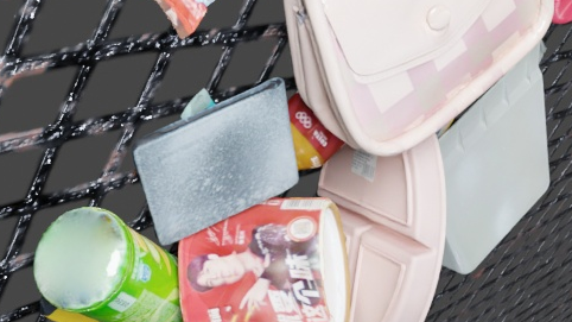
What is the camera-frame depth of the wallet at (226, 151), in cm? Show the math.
Opposite edges: (145, 196), (290, 129)
Actual size across the line of sight ≈ 11.6 cm
Apparent size = √((290 − 145)² + (196 − 129)²) = 160 px
Focal length ≈ 1090 px
Depth = focal length × actual size / apparent size = 1090 × 11.6 / 160 = 79.0 cm
